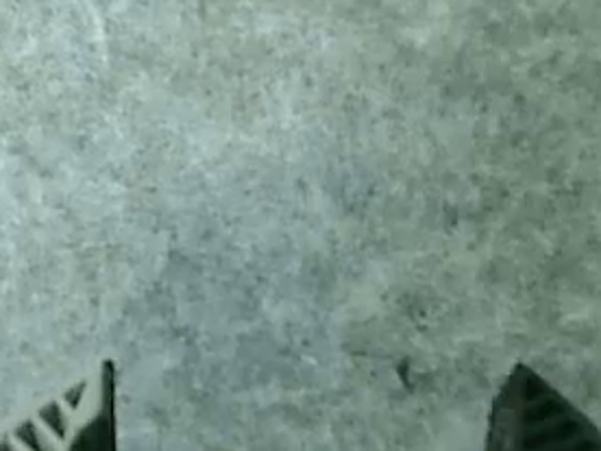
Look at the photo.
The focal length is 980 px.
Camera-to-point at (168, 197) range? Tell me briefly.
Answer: Looks like 14 centimetres.
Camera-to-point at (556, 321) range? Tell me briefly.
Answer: Looks like 15 centimetres.
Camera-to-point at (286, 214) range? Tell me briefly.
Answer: Looks like 15 centimetres.
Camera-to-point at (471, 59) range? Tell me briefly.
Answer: Looks like 15 centimetres.
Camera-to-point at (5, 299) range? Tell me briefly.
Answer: Looks like 14 centimetres.
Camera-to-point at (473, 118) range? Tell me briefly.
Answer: Looks like 15 centimetres.
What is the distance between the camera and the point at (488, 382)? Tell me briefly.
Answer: About 15 centimetres from the camera.
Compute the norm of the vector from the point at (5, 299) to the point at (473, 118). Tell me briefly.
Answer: approx 7 centimetres
